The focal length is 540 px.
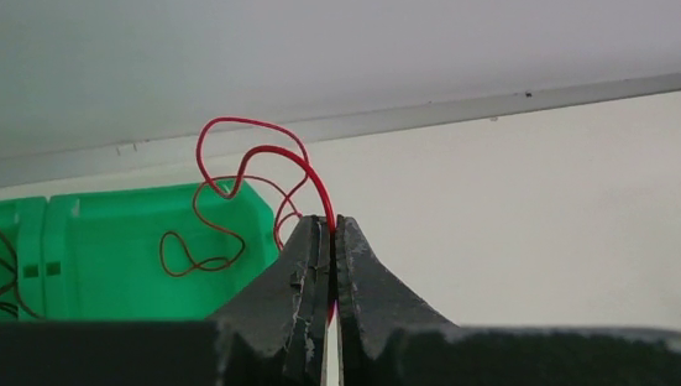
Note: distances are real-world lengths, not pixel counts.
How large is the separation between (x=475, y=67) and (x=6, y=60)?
346mm

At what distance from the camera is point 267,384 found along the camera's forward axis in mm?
45

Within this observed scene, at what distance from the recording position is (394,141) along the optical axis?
0.46 meters

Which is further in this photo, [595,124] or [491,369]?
[595,124]

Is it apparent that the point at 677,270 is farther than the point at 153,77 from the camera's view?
Yes

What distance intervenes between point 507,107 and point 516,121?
26 mm

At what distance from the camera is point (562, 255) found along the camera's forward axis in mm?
475

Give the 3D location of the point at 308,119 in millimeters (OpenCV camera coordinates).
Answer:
(-28, -62, 446)

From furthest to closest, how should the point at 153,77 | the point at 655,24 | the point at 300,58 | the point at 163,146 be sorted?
the point at 655,24
the point at 163,146
the point at 300,58
the point at 153,77

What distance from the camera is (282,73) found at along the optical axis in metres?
0.37

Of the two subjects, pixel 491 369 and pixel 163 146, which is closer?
pixel 491 369

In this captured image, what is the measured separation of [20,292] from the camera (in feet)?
0.82

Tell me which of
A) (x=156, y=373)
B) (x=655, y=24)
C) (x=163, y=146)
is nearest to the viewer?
(x=156, y=373)

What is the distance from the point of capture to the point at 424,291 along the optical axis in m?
0.41

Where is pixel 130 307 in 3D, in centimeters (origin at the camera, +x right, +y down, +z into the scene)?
(-13.2, 7.1, 33.6)

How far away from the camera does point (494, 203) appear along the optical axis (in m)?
0.47

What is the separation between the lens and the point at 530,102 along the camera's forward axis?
1.792ft

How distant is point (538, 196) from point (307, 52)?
10.43 inches

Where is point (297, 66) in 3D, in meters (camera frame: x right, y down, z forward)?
(-0.030, -0.087, 0.362)

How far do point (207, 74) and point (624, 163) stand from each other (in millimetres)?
436

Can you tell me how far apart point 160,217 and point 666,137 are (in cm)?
54.4

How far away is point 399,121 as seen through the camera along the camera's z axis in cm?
47.7

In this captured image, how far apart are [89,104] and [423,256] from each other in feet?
0.87
